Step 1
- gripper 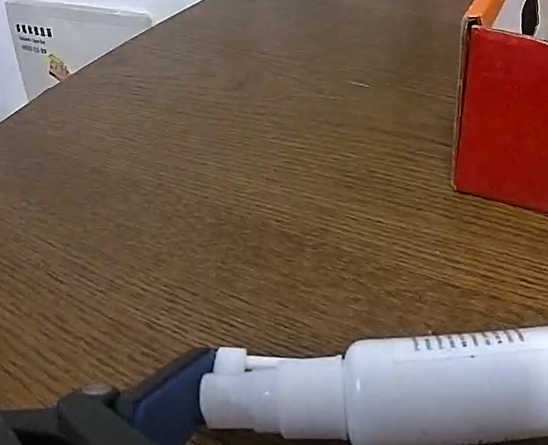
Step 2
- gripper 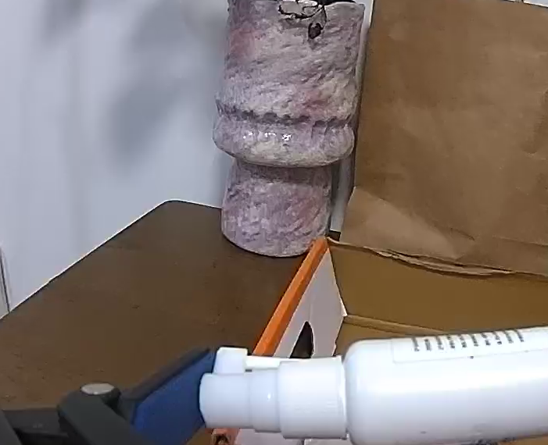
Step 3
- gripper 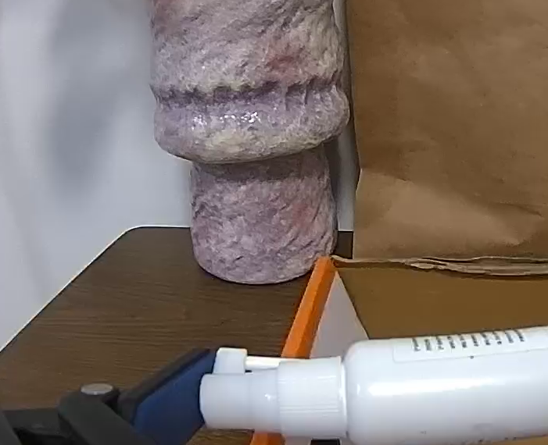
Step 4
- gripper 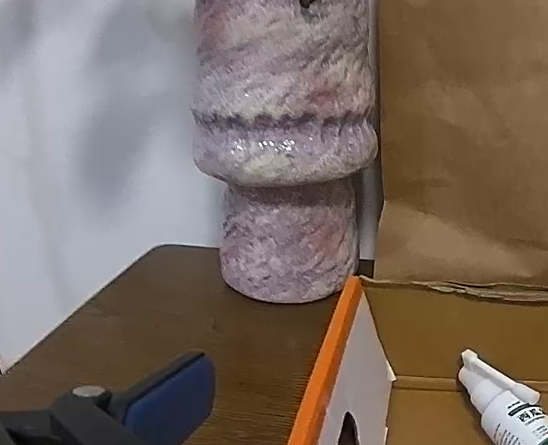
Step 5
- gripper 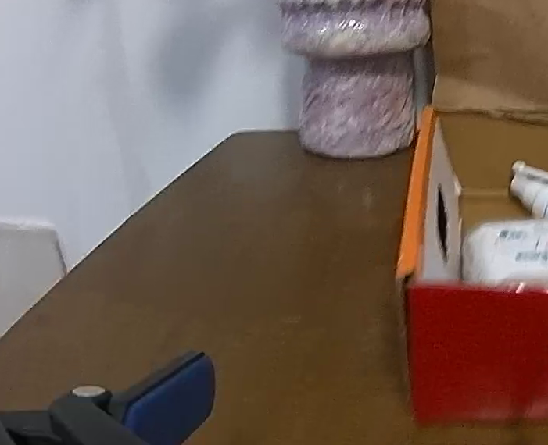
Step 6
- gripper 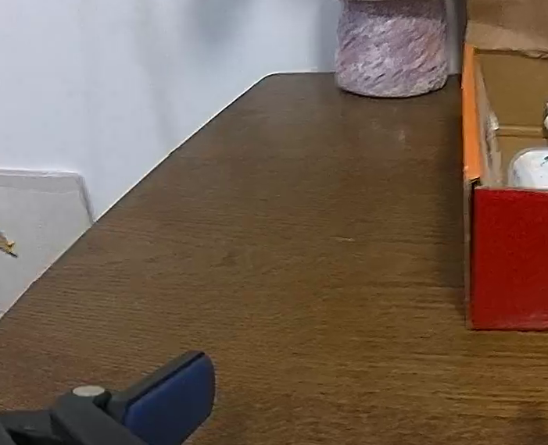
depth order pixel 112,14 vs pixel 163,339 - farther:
pixel 112,14
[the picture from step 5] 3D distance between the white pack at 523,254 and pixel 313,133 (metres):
0.30
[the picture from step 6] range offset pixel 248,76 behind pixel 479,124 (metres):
0.41
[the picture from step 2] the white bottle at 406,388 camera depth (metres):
0.12
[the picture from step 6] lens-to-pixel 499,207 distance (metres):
0.20
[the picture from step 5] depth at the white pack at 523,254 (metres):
0.24
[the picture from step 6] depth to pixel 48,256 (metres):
0.96
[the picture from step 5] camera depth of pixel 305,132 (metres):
0.53
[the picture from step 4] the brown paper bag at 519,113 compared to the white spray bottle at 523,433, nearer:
white spray bottle
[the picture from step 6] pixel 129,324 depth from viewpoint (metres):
0.27
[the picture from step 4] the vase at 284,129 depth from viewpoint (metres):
0.36
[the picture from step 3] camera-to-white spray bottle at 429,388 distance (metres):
0.12
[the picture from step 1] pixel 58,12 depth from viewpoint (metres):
0.94
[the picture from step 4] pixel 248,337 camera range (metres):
0.38
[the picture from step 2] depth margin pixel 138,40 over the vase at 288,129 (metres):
0.16
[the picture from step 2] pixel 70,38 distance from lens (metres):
0.69
